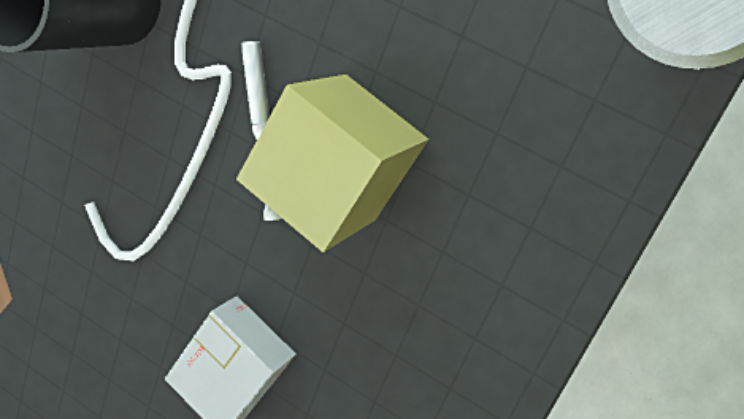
(1) For the box located at (229, 365), give the up-or-down offset from the gripper's boresight in the wrist image. Answer in a sentence.
Solution: Aligning the fingers with the box located at (229, 365), as seen in the wrist camera, takes a vertical move of 25.9cm down.
(2) Give me the side offset to the drill bit located at (257, 97), measured from the fingertips. Answer in a sentence.
Solution: The left-right offset of the drill bit located at (257, 97) with respect to the end effector is 9.8cm to the left.
(3) sideways offset the block located at (330, 157) vs gripper
Answer in a sentence.
Solution: The left/right displacement of the block located at (330, 157) relative to the tool tip is 4.7cm to the left.
(4) In order to align with the box located at (229, 365), should the arm translate left or right? Answer in a sentence.
Solution: For alignment with the box located at (229, 365), the direction of travel is left.
(5) Fingertips to point (300, 186): how far? Answer in a sentence.
Solution: The Euclidean distance from the gripper fingertips to point (300, 186) is 26.9cm.
(6) How far is it, along the gripper's heading, from the fingertips to the drill bit located at (257, 97)? Answer in a sentence.
Solution: Looking down the gripper's axis, the fingertips are behind the drill bit located at (257, 97) by 30.7cm.
(7) Determine the axial distance between the fingertips and the block located at (330, 157). Answer in a sentence.
Solution: The approach depth from the fingertips to the block located at (330, 157) is about 23.1cm.
